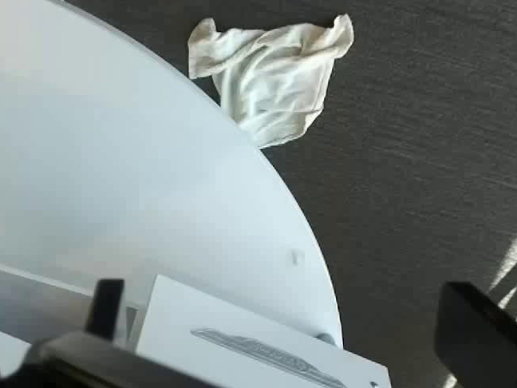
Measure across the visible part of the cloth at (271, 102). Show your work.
Real size: about 25.2 cm
Endpoints: (270, 30), (273, 144)
Apparent size = sqrt((273 - 270)^2 + (144 - 30)^2) = 114 px
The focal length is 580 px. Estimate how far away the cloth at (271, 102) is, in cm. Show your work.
Distance from the camera = focal length * real size / apparent size = 580 * 25.2 / 114 = 128.2 cm
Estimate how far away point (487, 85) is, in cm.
120.5
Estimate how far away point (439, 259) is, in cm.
143.0
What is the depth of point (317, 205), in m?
1.408
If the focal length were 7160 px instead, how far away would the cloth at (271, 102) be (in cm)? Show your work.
Distance from the camera = focal length * real size / apparent size = 7160 * 25.2 / 114 = 1582.7 cm
